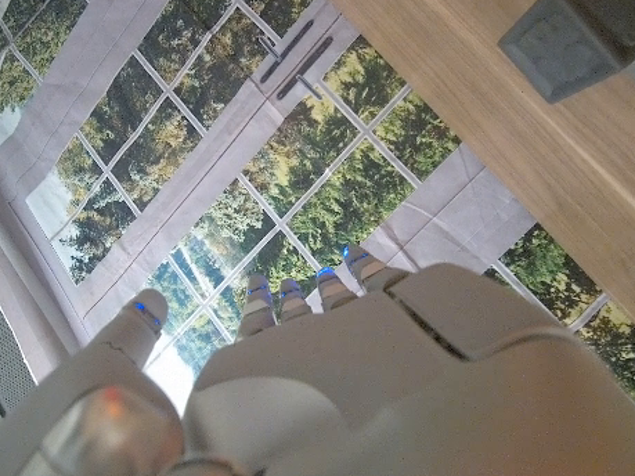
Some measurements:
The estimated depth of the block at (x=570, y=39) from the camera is 18.8 centimetres.
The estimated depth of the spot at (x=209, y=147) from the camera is 56.6 centimetres.
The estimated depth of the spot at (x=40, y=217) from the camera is 62.9 centimetres.
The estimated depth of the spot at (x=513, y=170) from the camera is 44.0 centimetres.
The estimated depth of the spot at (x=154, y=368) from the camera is 56.2 centimetres.
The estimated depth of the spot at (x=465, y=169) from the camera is 50.2 centimetres.
